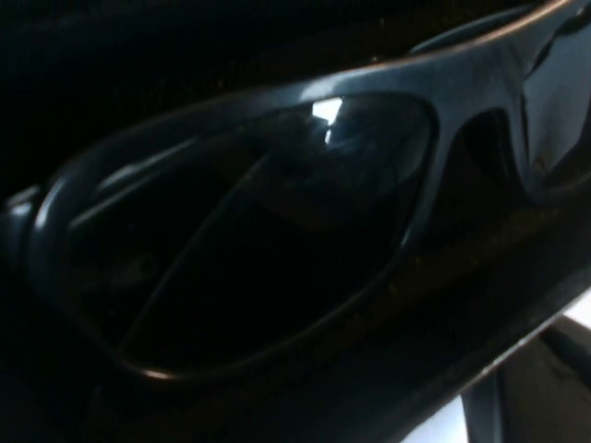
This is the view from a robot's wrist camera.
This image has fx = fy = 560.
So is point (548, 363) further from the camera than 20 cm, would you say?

Nope.

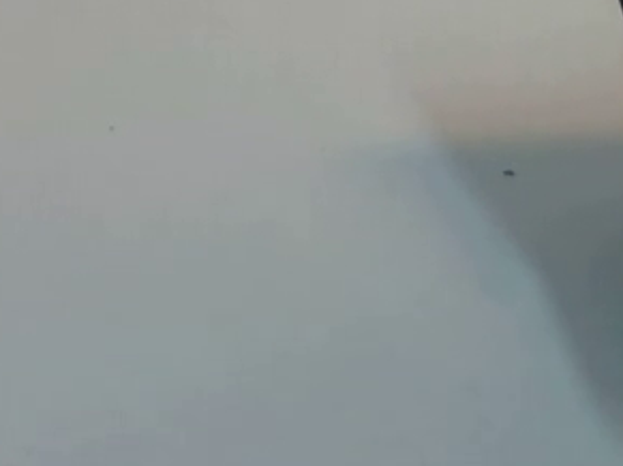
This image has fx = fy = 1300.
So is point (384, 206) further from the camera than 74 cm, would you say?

Nope.

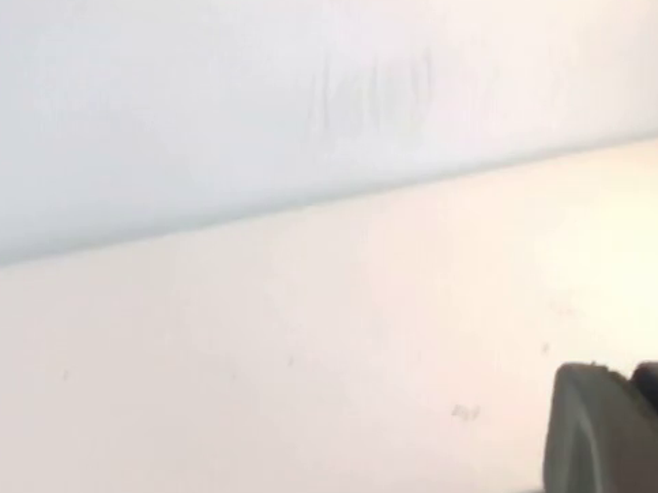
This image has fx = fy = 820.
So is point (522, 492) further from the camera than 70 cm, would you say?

Nope.

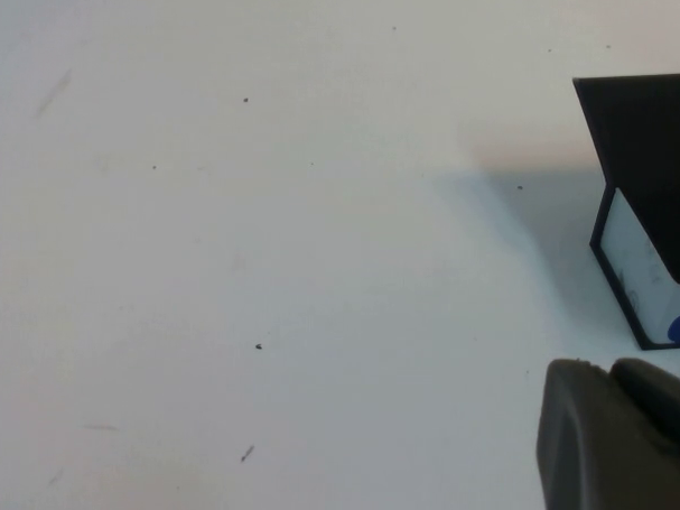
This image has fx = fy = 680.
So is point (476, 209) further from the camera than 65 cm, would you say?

Nope.

